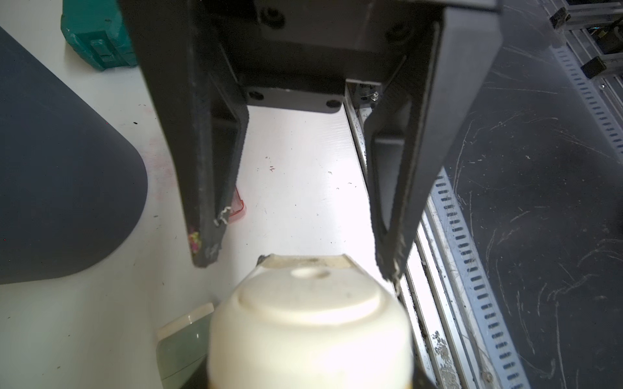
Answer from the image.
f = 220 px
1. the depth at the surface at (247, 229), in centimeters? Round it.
29 cm
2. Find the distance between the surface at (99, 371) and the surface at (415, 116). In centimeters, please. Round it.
37 cm
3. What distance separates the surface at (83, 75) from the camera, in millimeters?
335 mm
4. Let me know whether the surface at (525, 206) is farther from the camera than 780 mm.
nope
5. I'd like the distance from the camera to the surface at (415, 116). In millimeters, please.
69 mm
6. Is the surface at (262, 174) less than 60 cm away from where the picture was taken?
yep
